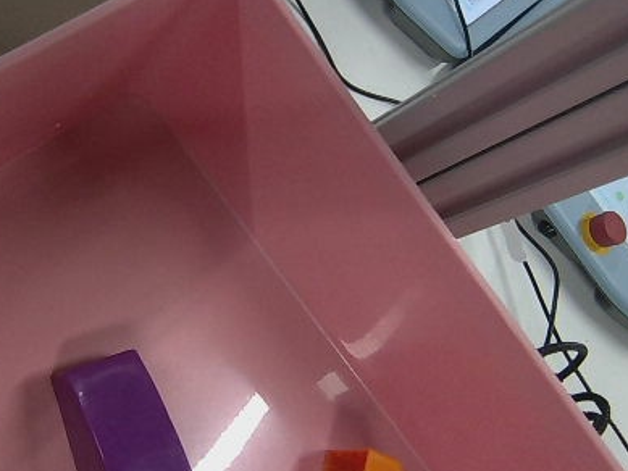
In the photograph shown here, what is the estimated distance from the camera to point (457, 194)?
32.1 centimetres

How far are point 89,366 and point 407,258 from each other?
0.136 m

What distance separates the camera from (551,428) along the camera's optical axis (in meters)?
0.324

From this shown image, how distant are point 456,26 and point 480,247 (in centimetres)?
18.2

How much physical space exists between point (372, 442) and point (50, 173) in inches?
7.88

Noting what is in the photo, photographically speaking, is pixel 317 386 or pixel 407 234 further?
pixel 317 386

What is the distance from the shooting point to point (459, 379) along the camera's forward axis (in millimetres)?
339

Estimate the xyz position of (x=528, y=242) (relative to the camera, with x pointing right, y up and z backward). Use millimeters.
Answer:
(178, -6, -651)

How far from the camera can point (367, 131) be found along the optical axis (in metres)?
0.292

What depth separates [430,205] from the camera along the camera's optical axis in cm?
30.0

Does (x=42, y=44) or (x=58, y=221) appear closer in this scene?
(x=42, y=44)

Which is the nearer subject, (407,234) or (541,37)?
(541,37)

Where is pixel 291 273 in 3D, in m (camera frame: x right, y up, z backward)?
(-0.011, -0.018, -0.366)

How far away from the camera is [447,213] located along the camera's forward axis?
331 mm

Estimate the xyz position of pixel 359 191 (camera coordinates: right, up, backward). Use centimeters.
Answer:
(1.8, 1.8, -31.0)

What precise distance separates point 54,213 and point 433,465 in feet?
0.730

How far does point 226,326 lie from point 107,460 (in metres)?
0.096

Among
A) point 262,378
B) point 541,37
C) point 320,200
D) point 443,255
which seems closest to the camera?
point 541,37

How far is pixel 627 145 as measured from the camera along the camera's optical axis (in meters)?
0.267

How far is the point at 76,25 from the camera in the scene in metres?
0.231

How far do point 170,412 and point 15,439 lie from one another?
0.217 feet

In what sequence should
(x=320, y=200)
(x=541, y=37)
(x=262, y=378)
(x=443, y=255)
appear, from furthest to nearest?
(x=262, y=378), (x=320, y=200), (x=443, y=255), (x=541, y=37)

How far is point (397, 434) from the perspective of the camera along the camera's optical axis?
0.384m
